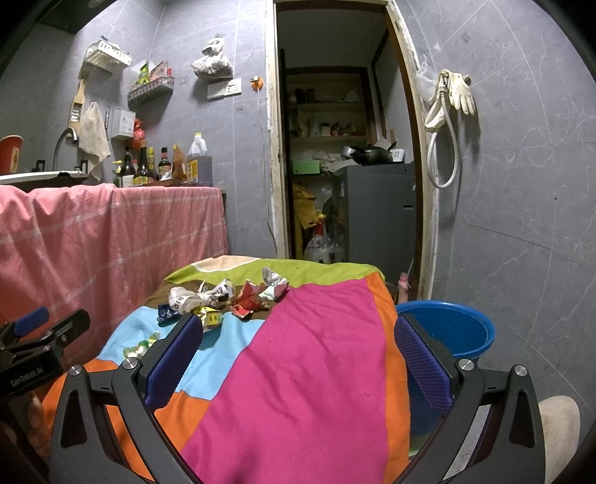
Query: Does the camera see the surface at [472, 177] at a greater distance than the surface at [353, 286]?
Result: yes
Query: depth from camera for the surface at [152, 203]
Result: about 461 mm
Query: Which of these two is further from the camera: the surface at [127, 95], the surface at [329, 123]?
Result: the surface at [329, 123]
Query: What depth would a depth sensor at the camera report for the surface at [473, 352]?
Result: about 279 mm
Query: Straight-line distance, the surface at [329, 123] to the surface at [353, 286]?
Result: about 2084 mm
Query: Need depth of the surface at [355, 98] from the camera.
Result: about 1902 mm
